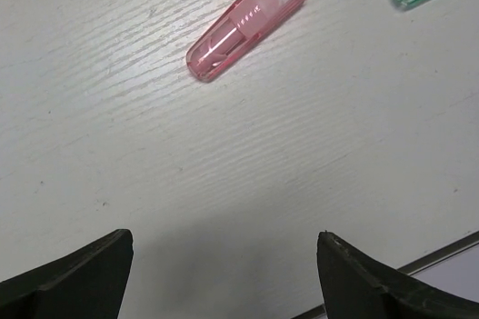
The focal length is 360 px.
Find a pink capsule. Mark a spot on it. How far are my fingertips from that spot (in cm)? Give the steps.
Where the fingertips would meet: at (222, 239), depth ≈ 14.9 cm
Pink capsule: at (247, 27), depth ≈ 21.0 cm
Forward = object depth − fingertip depth = 21.0 − 14.9 = 6.1 cm
Right of the fingertips ≈ 1.2 cm
Down from the fingertips ≈ -11.8 cm
Total distance = √(forward² + right² + down²) = √(6.1² + 1.2² + (-11.8)²) = 13.3 cm
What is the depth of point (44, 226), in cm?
23.6
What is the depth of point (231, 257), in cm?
24.9
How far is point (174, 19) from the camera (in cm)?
21.6
